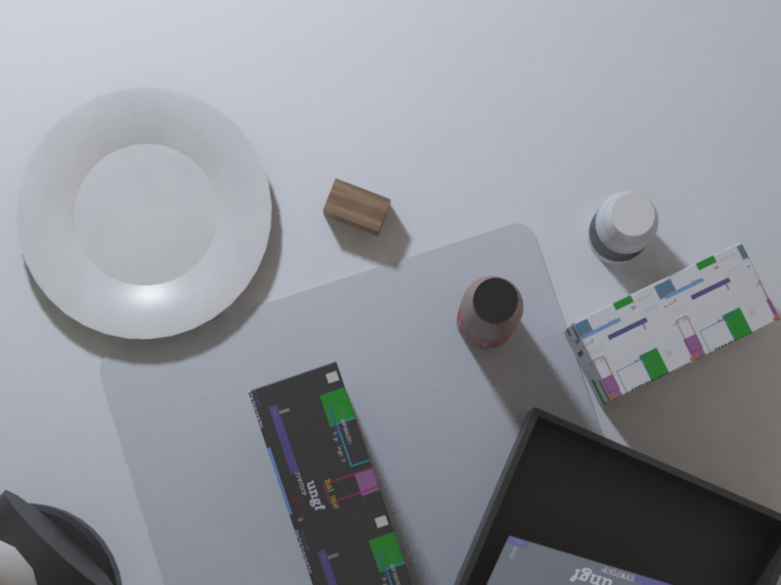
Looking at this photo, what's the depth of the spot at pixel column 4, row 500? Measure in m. About 1.31 m
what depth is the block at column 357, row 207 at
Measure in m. About 1.42 m
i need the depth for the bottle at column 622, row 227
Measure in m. About 1.35 m
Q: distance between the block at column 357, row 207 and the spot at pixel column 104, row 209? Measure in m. About 0.19 m
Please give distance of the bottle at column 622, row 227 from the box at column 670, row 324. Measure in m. About 0.08 m
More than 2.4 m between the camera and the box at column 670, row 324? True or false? False
